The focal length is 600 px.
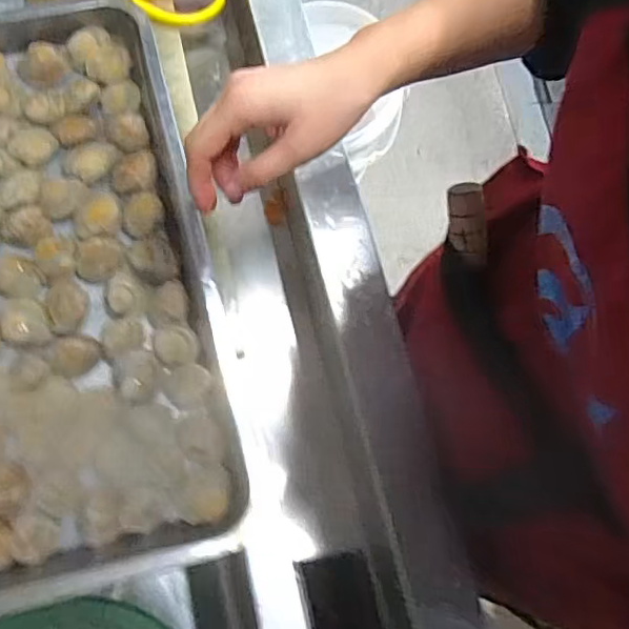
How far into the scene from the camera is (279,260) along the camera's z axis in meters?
0.599

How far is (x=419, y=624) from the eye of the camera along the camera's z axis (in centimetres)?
47.3

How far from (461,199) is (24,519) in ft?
1.285

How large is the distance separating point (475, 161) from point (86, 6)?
116.2cm

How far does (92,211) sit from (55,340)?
116 millimetres

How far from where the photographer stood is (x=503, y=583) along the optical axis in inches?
21.01

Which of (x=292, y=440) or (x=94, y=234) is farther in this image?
(x=292, y=440)

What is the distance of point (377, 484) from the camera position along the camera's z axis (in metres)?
0.491

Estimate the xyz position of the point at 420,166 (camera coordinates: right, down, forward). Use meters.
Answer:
(0.241, -0.365, 1.503)

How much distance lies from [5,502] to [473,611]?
0.341 m

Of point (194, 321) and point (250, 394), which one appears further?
point (250, 394)

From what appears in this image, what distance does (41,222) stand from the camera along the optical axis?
0.481 m

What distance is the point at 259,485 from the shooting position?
1.825ft

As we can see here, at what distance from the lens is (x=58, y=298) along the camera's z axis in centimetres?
47.2

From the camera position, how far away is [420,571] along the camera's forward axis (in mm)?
479

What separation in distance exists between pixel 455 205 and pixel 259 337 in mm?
236

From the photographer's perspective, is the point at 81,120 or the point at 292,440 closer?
the point at 81,120

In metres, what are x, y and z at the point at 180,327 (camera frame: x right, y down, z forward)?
(-0.112, 0.009, 0.488)

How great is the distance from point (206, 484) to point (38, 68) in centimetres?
40.5

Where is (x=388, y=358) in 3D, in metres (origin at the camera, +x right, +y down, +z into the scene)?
(0.054, 0.032, 0.516)

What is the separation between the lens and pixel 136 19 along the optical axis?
0.520 m
